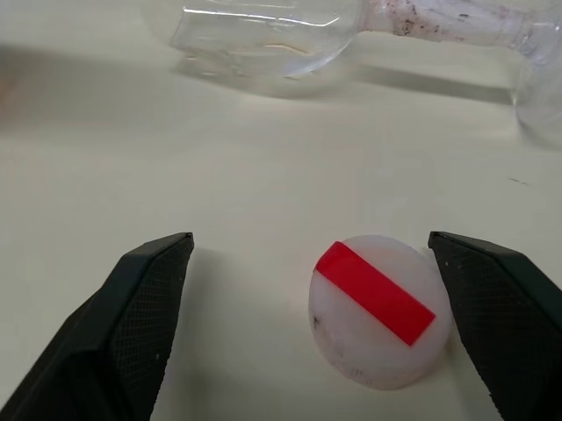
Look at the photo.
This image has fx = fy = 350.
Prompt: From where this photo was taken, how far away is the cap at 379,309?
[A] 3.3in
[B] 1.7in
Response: [A]

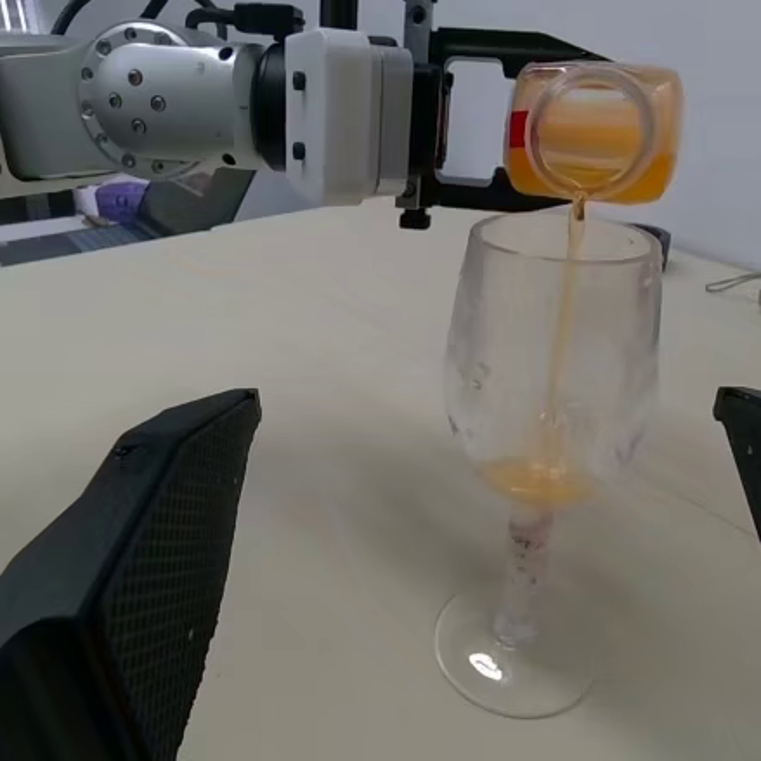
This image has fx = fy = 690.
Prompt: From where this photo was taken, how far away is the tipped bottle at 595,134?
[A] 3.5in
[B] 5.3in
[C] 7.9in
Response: [C]

